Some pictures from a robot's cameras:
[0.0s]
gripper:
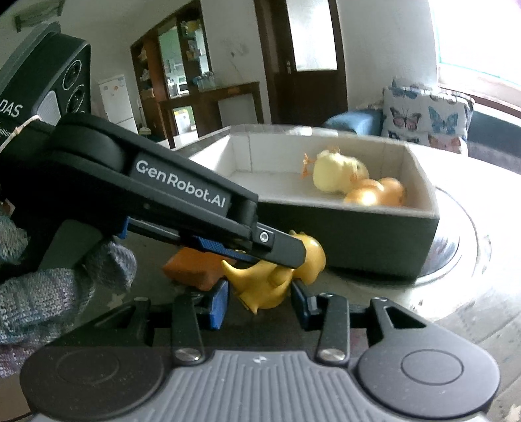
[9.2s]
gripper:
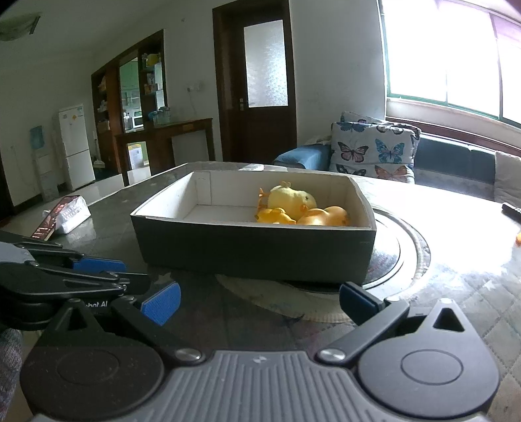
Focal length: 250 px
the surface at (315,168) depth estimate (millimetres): 1486
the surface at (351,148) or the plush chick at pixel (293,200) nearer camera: plush chick at pixel (293,200)
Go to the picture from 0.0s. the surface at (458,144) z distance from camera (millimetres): 1080
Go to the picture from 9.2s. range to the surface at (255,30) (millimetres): 2111
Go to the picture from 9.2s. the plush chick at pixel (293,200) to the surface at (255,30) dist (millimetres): 2616
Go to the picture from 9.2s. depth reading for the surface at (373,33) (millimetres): 1440
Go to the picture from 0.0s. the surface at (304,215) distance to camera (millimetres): 196
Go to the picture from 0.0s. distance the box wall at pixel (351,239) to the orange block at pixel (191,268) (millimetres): 144
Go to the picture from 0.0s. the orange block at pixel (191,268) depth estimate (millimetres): 213
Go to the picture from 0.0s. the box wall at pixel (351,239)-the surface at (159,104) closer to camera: box wall at pixel (351,239)
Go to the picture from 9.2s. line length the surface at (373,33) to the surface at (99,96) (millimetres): 4373
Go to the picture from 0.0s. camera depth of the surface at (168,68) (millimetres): 3583
